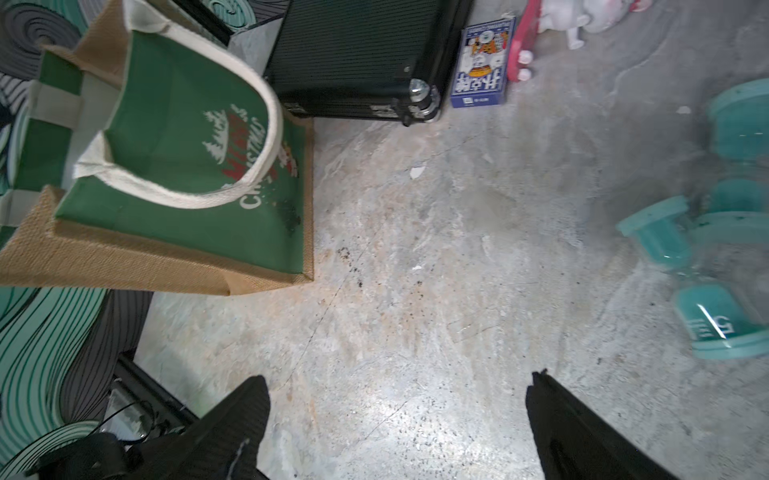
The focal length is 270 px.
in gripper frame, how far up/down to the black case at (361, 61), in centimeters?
It's 12.2cm up.

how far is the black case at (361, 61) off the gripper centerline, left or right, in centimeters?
Estimate: 4.0cm to the left.

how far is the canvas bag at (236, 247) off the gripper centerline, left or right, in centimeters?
Estimate: 17.4cm to the left.

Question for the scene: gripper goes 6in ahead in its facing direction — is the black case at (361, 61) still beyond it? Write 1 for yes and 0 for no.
1

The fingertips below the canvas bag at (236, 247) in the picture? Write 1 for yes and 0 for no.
1.

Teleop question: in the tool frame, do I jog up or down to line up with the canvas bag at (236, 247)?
The gripper should go down.

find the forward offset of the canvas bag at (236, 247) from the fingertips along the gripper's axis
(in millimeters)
200mm or so.

